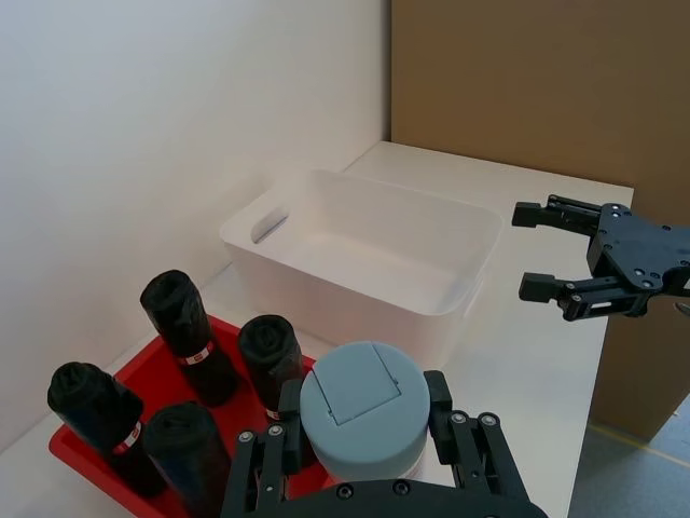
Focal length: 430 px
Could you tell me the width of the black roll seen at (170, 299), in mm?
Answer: 38mm
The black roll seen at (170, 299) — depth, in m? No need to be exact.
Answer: 0.35m
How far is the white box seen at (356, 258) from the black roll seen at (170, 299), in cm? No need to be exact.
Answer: 32cm
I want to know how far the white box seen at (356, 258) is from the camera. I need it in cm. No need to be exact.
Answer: 62cm
